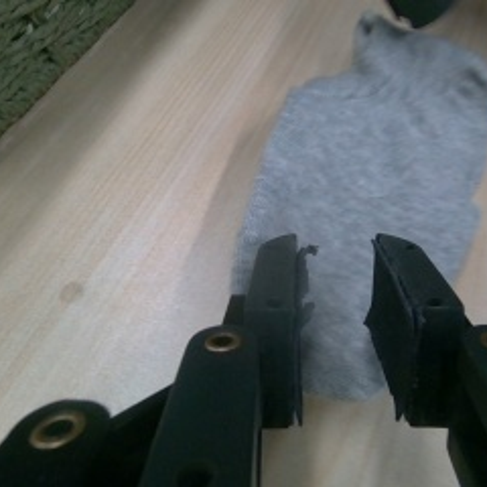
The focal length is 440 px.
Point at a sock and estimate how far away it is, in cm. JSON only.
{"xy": [382, 153], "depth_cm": 16.1}
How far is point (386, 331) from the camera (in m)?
0.085
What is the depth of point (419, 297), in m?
0.075
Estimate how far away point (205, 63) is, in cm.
17.6
